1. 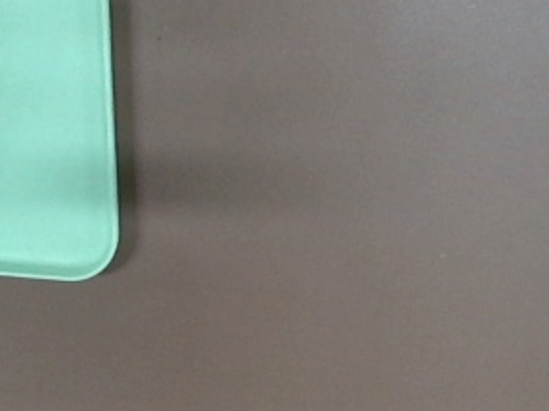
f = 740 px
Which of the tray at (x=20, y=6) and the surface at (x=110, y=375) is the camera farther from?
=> surface at (x=110, y=375)
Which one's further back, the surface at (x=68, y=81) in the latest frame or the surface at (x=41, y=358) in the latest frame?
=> surface at (x=41, y=358) in the latest frame
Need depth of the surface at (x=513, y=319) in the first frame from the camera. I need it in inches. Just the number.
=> 18.2
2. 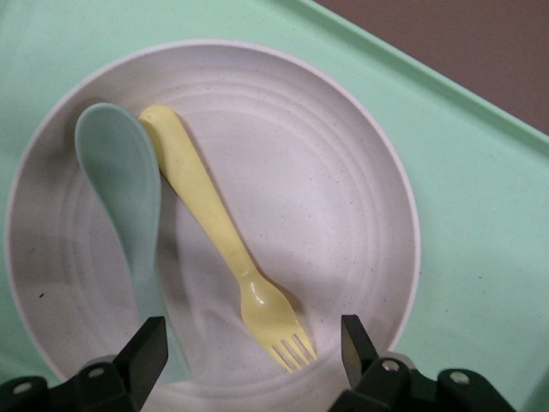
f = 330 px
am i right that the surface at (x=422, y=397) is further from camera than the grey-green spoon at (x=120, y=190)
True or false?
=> false
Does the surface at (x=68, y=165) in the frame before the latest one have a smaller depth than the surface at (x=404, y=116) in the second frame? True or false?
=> false
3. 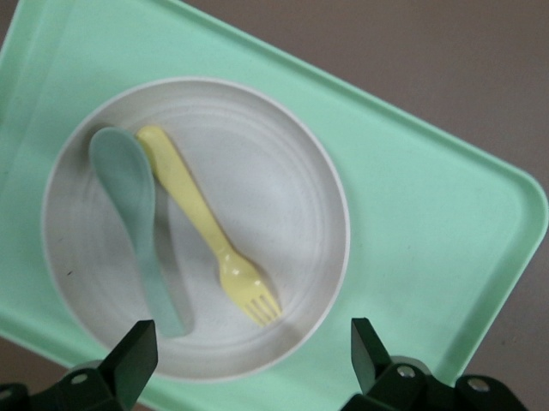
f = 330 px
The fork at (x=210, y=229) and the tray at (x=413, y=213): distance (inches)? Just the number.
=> 5.5
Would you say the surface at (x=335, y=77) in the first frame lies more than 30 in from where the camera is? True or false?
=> false
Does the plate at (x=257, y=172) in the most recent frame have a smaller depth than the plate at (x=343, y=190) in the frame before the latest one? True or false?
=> false
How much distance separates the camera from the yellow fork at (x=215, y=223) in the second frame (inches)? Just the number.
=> 6.7
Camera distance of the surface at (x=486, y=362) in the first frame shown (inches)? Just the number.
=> 18.7
